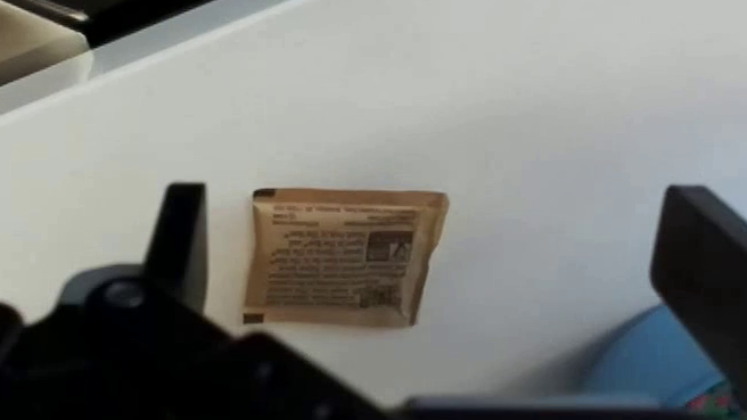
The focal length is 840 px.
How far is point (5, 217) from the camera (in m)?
0.262
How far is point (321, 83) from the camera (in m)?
0.249
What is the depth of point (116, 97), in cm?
24.9
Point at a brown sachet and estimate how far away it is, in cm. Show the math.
Position in the image: (344, 256)
Opposite edges: (252, 254), (430, 260)
Apparent size = √((430 - 252)² + (260 - 254)²) = 178 px
Physical size ≈ 5.6 cm
Depth = focal length · physical size / apparent size = 840 · 5.6 / 178 = 26.4 cm
